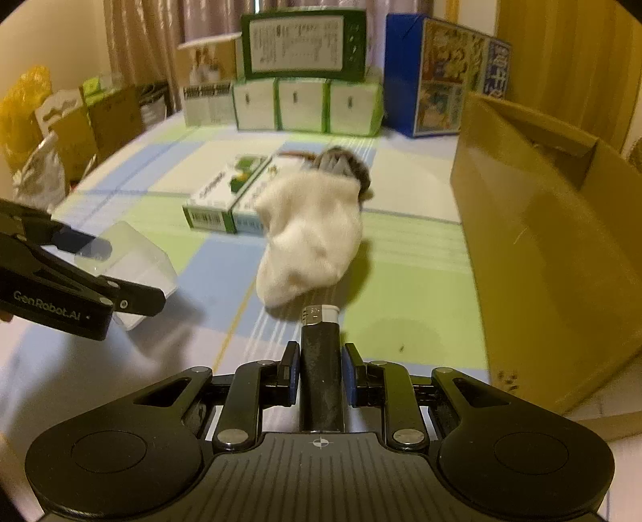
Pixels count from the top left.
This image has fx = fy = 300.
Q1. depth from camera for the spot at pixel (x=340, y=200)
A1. Approx. 0.219 m

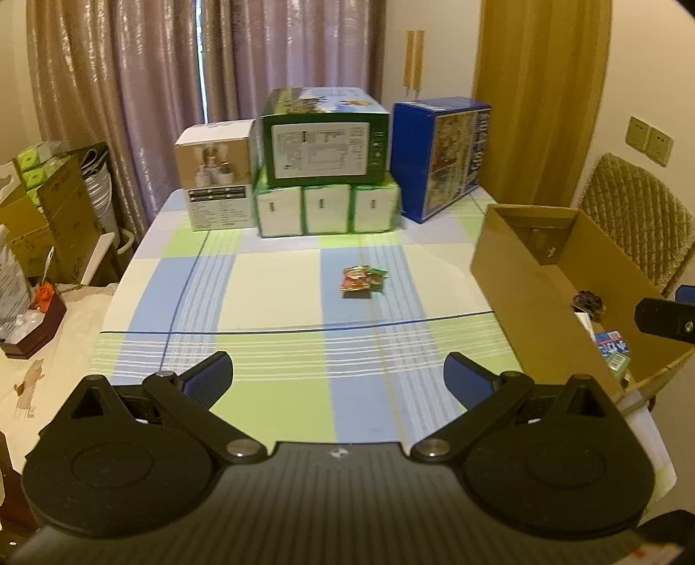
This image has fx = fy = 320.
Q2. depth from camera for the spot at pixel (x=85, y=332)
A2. Approx. 0.706 m

